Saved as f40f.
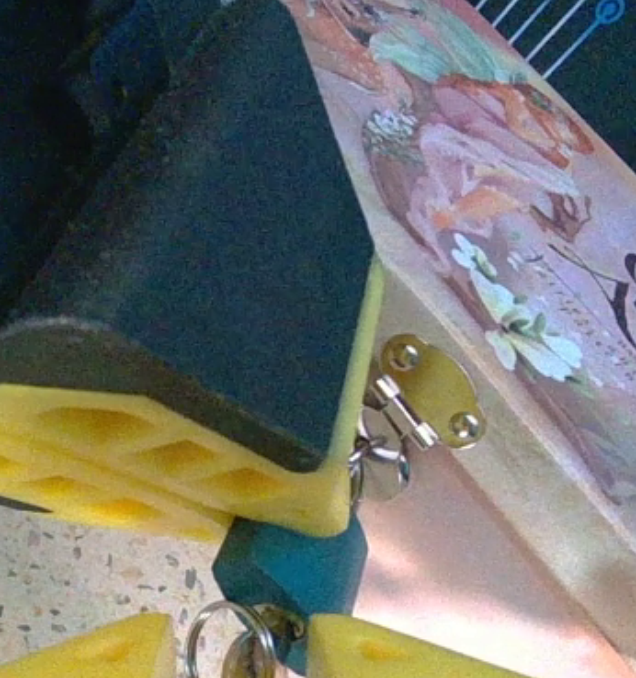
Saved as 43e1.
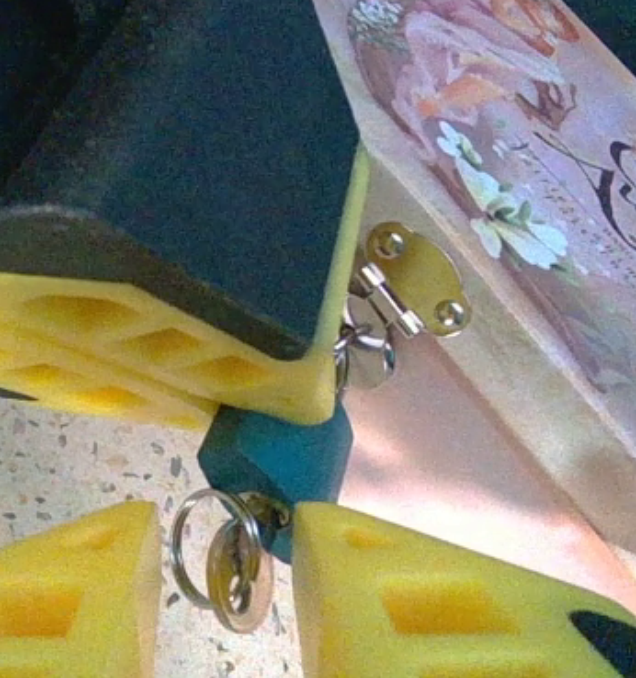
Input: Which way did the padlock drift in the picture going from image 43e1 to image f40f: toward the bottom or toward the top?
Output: Toward the bottom
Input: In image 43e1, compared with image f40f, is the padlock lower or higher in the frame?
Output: Higher
